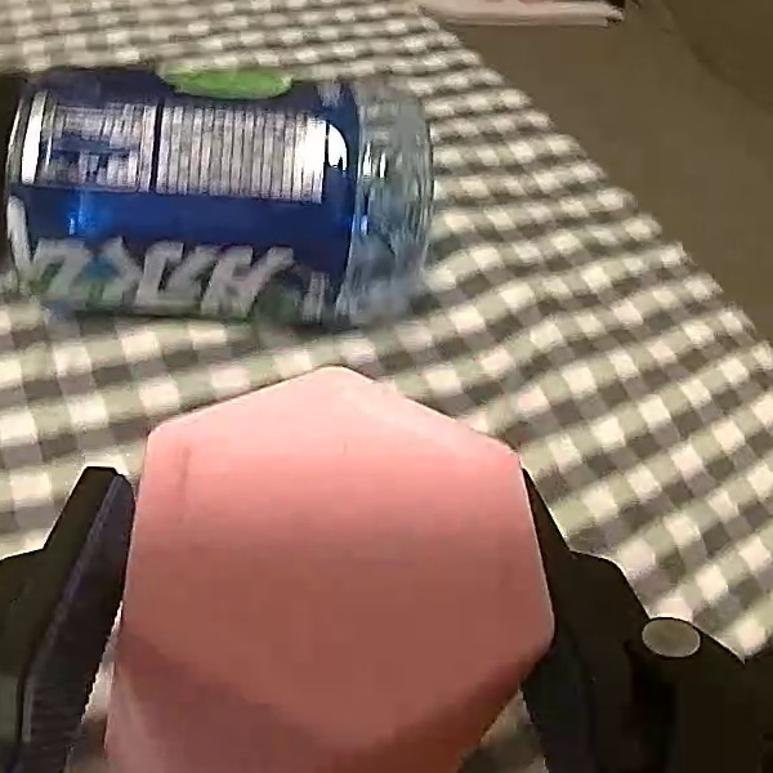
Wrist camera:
Input: In this wrist photo, which way must the blue bottle be shifted sideways to sit at the horizontal centre?
Output: right
Input: Is the blue bottle wider than a width of 6.5 inches? (Y/N)
Output: N
